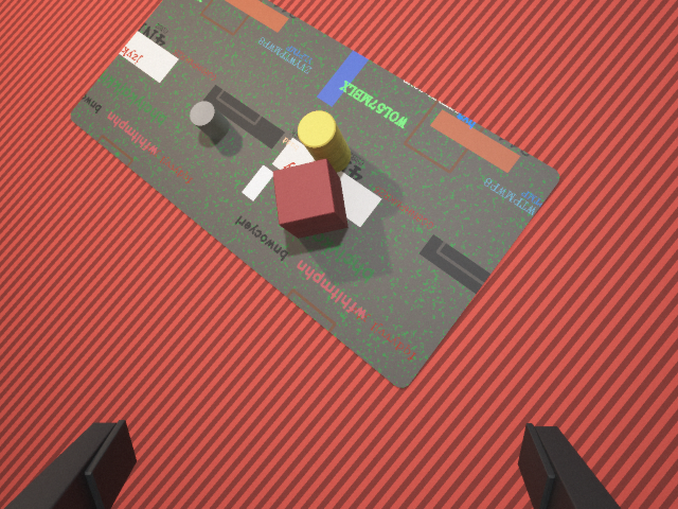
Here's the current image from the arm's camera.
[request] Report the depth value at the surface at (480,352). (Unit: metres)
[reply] 0.374m
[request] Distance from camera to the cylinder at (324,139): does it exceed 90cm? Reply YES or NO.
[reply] NO
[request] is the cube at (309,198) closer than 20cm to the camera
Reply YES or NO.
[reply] NO
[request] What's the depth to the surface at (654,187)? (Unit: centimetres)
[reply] 36.5cm
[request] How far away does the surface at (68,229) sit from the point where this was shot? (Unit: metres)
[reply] 0.503m
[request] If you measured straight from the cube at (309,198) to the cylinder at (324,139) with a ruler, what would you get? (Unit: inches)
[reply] 2.0in
